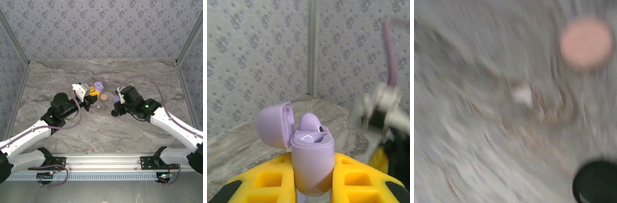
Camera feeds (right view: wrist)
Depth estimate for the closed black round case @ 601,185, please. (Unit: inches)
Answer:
9.8 in, roughly.
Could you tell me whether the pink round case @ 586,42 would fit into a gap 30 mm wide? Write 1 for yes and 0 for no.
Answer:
0
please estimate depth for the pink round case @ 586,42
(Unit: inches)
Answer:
About 11.1 in.
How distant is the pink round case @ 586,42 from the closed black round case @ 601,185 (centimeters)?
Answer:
It's about 13.3 cm.
